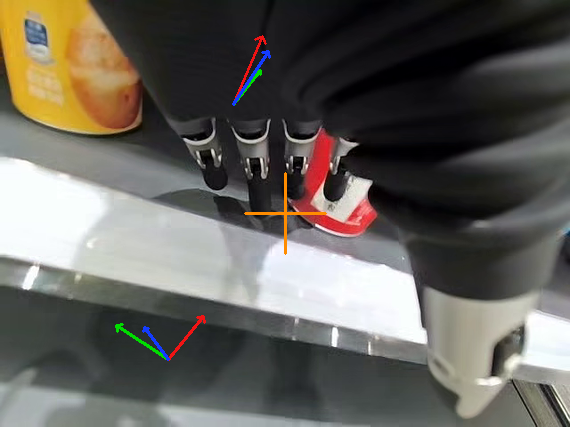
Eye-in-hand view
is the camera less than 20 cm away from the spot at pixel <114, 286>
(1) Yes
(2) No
(1) Yes
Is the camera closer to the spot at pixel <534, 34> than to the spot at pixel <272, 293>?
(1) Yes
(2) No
(1) Yes
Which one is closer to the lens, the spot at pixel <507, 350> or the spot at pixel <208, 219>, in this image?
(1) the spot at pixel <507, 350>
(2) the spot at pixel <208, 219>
(1) the spot at pixel <507, 350>
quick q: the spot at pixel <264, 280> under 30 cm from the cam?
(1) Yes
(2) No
(1) Yes
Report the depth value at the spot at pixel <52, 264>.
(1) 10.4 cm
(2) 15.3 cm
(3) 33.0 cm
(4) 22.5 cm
(1) 10.4 cm
